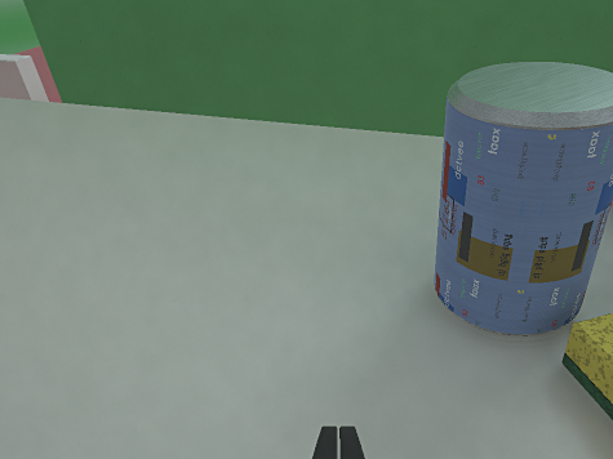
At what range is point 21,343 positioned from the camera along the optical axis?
0.264 meters

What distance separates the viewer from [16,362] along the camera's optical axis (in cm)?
25.2

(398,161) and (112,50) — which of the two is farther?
(112,50)

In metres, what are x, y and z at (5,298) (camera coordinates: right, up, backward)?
(-0.175, -0.041, -0.298)

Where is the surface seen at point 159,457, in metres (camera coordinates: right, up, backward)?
(-0.059, -0.091, -0.198)

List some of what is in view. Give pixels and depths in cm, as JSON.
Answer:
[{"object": "can", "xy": [528, 190], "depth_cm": 18.9}]

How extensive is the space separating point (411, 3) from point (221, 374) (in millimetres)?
652

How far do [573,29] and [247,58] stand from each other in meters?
0.507

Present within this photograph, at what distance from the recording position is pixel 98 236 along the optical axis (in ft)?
1.142

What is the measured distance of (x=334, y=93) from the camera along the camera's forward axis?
842 mm

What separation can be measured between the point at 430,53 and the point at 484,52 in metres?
0.077

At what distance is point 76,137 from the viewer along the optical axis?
51.7cm

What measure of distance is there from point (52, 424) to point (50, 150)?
345 millimetres

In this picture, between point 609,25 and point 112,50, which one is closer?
point 609,25

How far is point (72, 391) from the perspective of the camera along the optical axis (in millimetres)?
232

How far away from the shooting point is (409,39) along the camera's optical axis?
0.746 meters

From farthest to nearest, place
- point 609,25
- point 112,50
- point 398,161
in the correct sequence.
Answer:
1. point 112,50
2. point 609,25
3. point 398,161

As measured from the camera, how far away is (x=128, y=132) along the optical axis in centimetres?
51.6
